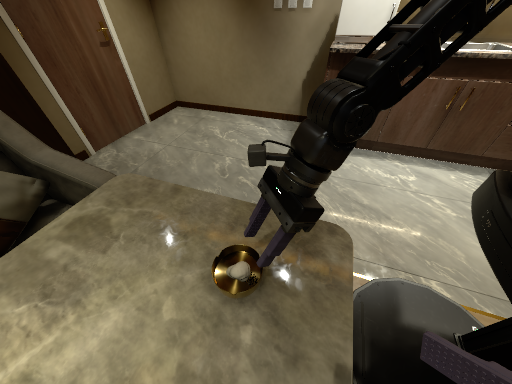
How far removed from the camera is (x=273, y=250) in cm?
32.7

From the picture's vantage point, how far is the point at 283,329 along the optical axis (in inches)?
13.81

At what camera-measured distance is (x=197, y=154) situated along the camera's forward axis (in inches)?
85.64

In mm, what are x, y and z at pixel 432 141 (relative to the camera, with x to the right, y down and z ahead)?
(1629, -466, 1859)

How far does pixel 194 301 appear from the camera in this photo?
1.268 feet

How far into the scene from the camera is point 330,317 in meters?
0.363

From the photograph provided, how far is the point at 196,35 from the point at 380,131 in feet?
7.960

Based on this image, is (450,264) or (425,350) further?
(450,264)

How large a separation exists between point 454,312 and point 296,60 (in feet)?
8.242

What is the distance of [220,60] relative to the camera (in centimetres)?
258.6

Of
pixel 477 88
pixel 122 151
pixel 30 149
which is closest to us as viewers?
pixel 30 149

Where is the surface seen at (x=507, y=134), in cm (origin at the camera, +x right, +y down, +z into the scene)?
(205.6, -47.0, 164.7)

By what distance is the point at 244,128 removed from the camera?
262.5cm

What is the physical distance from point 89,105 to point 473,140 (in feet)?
11.946

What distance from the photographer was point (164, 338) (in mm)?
344

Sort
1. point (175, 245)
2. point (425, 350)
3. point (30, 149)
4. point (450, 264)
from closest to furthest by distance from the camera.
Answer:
point (425, 350), point (175, 245), point (30, 149), point (450, 264)

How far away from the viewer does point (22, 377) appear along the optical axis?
12.19 inches

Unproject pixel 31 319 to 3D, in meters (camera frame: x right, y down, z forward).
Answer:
(-0.410, 0.233, 0.368)

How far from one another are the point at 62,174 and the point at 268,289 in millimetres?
960

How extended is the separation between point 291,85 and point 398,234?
2.028m

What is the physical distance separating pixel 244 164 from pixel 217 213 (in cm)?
151.1

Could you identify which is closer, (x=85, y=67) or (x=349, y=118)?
(x=349, y=118)

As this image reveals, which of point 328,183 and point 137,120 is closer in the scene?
point 328,183
